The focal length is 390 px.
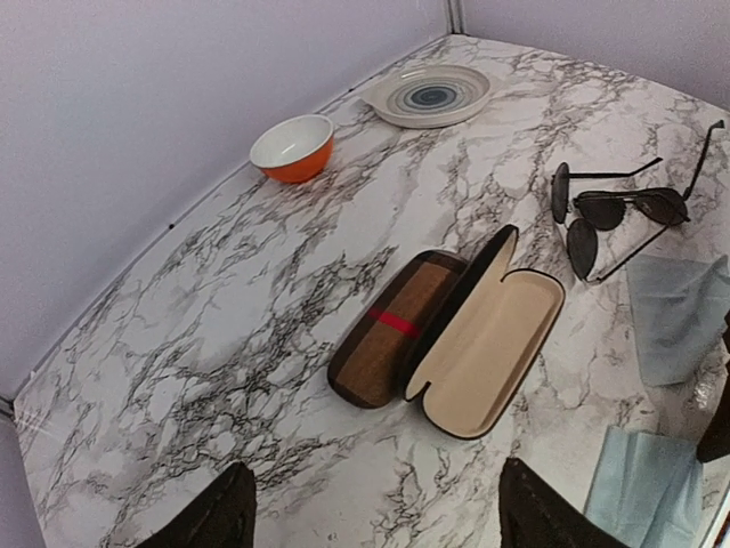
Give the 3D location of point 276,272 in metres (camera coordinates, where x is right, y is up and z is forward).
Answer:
(-0.105, 0.011, 0.417)

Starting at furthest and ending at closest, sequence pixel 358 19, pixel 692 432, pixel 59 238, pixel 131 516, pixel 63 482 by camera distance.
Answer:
pixel 358 19
pixel 59 238
pixel 63 482
pixel 131 516
pixel 692 432

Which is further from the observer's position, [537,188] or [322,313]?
[537,188]

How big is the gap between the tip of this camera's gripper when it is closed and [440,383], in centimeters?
20.5

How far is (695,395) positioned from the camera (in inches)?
9.08

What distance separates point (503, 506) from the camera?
0.286 ft

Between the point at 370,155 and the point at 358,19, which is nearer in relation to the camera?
the point at 370,155

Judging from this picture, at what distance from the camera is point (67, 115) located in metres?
0.365

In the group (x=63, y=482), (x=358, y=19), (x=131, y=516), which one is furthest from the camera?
(x=358, y=19)

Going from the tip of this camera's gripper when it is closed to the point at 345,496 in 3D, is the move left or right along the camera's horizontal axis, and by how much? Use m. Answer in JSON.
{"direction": "left", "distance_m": 0.022}

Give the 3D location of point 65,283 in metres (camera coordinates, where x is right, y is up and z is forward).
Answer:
(-0.465, -0.003, 0.459)

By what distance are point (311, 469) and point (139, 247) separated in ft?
1.474

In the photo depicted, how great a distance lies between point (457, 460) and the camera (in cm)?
26.1

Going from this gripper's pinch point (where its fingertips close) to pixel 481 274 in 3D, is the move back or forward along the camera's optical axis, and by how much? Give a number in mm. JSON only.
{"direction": "forward", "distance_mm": 168}

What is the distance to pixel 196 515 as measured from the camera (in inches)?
2.55

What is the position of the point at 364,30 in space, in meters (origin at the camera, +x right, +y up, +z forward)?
(-0.015, 0.478, 0.628)

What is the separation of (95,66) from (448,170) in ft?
1.596

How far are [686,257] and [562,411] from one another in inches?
8.46

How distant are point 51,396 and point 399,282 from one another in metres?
0.499

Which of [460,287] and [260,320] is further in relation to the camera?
[260,320]

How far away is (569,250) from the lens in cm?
32.8

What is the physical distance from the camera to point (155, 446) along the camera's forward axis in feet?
1.054

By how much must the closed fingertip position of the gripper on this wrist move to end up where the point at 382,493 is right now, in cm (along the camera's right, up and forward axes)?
(0.7, -10.5, 16.6)

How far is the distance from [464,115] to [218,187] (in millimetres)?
380

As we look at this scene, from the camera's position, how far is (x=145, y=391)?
364 millimetres

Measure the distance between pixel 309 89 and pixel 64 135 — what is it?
0.414m

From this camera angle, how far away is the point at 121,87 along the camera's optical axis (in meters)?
0.402
